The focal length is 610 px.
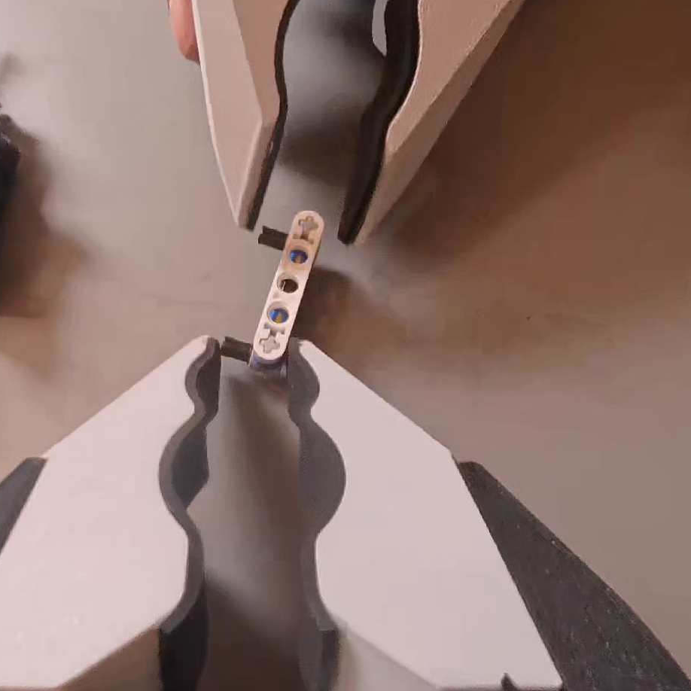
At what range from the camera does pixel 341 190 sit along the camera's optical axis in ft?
0.586

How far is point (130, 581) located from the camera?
0.069m

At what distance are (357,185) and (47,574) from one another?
0.346 feet

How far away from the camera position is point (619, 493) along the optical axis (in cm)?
16.1

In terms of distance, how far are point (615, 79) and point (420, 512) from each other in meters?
0.167

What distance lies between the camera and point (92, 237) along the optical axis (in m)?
0.163

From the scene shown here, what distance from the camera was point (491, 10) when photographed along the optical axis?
13.1 centimetres

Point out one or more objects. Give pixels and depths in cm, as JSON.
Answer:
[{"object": "small white beam assembly", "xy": [285, 286], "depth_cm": 15.0}]

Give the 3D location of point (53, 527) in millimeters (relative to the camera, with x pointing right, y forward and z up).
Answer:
(-40, 75, -25)

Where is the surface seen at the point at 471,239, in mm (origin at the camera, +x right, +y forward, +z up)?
(33, 179, 28)

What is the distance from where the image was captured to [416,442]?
0.101m

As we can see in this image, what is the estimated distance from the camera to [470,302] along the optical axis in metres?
0.173

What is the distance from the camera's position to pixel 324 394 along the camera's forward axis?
0.112m
